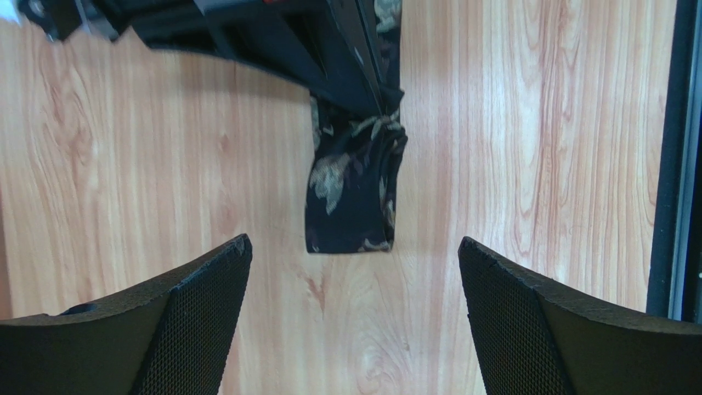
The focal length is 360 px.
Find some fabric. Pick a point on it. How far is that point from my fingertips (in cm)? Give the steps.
Where the fingertips would meet: at (354, 246), depth: about 14.9 cm
Fabric: at (359, 144), depth: about 19.6 cm
Forward = object depth - fingertip depth = 19.6 - 14.9 = 4.7 cm
Right of the fingertips: about 0.3 cm
Down from the fingertips: about -5.0 cm
Straight-line distance = sqrt(forward^2 + right^2 + down^2) = sqrt(4.7^2 + 0.3^2 + (-5.0)^2) = 6.9 cm
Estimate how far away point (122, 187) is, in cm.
23.5
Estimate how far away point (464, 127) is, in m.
0.21
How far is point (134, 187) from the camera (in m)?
0.23
